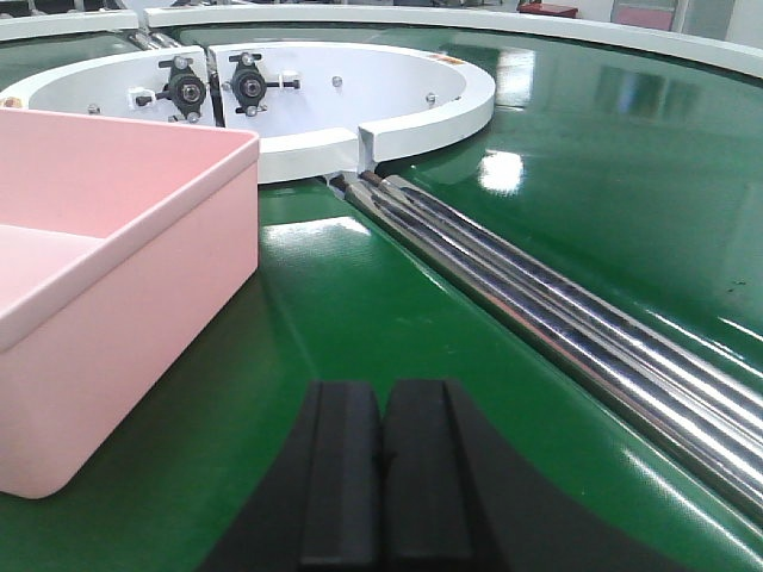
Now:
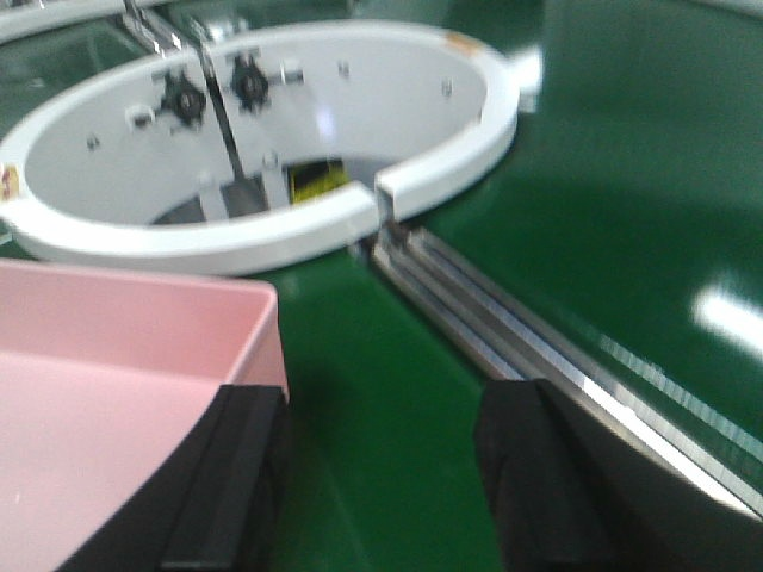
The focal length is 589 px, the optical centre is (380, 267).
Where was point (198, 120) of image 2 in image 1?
[196, 113]
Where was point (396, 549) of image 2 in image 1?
[348, 372]
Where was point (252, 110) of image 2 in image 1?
[247, 113]
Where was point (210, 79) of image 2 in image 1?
[212, 74]
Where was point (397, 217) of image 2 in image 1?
[375, 158]
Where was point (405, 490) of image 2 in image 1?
[362, 334]
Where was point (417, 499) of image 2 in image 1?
[373, 341]
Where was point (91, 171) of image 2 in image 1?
hidden
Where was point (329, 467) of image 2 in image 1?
[290, 317]
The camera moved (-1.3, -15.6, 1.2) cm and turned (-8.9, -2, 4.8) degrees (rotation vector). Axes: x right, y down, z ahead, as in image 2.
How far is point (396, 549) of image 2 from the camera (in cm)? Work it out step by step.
Same point in image 1: (348, 372)
Lens distortion: small
Corrected for the turn = (348, 372) rotated by (8.9, 2, -4.8) degrees = (374, 281)
Shift in y = 281 - 549 = -268 px
Pixels from centre = 281 - 267 = 14 px
Depth = (focal length * move down - pixels from centre * move ahead) / shift = (589 * (-15.6) - 14 * 1.2) / (-268) = (-9188.4 - 16.8) / (-268) = -9205.2 / (-268) = 34.3 cm
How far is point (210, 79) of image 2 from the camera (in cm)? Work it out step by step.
Same point in image 1: (212, 74)
Lens distortion: small
Corrected for the turn = (212, 74) rotated by (8.9, 2, -4.8) degrees = (204, -16)
Shift in y = -16 - 79 = -95 px
Pixels from centre = -16 - 267 = -283 px
Depth = (focal length * move down - pixels from centre * move ahead) / shift = (589 * (-15.6) - (-283) * 1.2) / (-95) = (-9188.4 - (-339.6)) / (-95) = -8848.8 / (-95) = 93.1 cm
